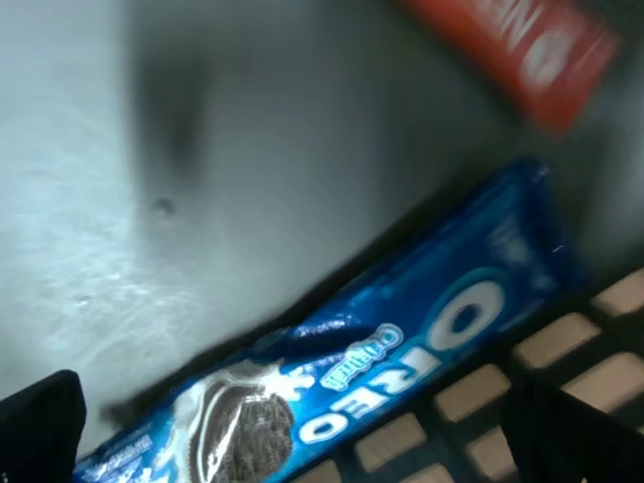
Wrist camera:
Is the gripper lined up with the blue packet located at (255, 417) to within 36 mm? True or false?

False.

How much farther forward along the gripper's axis is the blue packet than the fingertips (millimetres)? No need to be exact.

Around 37 mm.

